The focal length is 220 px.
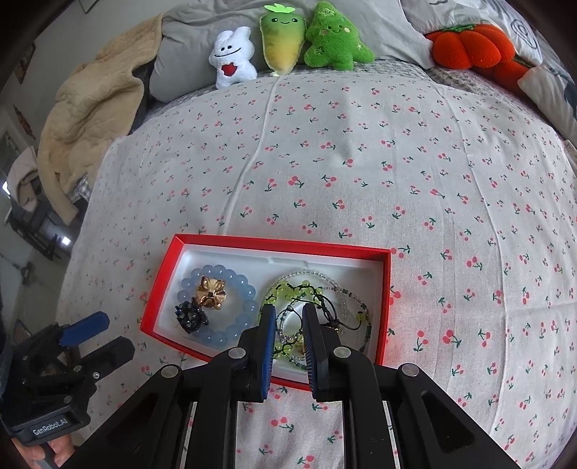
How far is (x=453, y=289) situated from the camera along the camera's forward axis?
0.154 meters

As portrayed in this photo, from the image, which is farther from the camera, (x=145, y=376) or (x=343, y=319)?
(x=145, y=376)

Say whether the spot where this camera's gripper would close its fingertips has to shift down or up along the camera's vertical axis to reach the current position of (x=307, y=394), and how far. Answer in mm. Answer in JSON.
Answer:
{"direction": "down", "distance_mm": 71}

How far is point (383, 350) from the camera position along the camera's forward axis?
0.105m

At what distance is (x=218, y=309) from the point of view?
0.517 feet

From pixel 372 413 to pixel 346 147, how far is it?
264mm

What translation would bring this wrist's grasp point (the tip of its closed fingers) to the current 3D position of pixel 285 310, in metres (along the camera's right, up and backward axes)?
(-0.004, -0.002, -0.018)

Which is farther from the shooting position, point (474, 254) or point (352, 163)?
point (352, 163)

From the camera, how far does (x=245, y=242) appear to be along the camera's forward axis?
0.166 meters

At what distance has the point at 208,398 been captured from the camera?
0.052 metres

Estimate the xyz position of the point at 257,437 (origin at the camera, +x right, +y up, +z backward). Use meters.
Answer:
(-0.027, -0.151, -0.136)

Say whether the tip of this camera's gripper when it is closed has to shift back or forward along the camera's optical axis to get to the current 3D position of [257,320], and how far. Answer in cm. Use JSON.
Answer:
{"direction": "forward", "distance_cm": 2.1}

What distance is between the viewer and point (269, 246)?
0.531ft

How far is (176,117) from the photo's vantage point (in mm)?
353

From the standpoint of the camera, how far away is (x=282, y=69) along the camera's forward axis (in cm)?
39.1

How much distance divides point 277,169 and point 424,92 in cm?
28.4

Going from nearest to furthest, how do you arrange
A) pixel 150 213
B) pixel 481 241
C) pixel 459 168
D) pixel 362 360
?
pixel 362 360, pixel 481 241, pixel 459 168, pixel 150 213

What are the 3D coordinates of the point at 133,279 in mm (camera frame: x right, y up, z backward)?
(-202, -33, -234)

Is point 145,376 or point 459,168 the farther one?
point 459,168

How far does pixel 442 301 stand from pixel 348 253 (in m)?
0.098

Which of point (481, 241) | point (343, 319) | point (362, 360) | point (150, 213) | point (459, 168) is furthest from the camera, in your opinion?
point (150, 213)

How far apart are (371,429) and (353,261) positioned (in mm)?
117

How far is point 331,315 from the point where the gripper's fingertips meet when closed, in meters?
0.030

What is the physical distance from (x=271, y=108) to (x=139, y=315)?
13.59 inches

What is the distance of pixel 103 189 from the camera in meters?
0.434

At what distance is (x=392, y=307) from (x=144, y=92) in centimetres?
91.7

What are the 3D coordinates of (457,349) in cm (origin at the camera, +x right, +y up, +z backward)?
(13.5, -7.7, -13.0)
